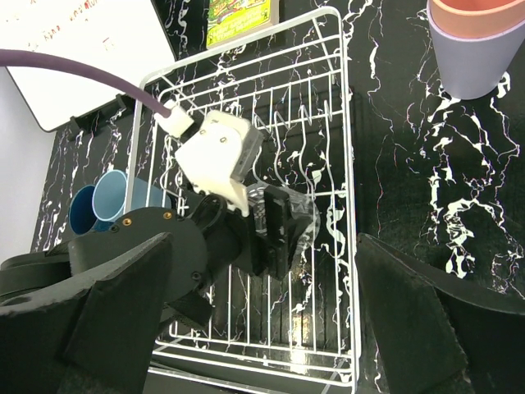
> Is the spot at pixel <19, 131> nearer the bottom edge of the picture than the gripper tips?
No.
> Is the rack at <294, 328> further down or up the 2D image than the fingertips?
Down.
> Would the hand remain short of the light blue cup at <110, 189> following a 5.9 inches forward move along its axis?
Yes.
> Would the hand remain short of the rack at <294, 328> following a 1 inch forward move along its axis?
Yes.
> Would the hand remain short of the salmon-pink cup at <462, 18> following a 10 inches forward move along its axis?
No.
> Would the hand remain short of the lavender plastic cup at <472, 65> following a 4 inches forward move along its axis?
Yes.
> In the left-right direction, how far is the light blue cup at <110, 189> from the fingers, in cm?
24.2 centimeters to the left.
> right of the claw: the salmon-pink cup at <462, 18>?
Yes.
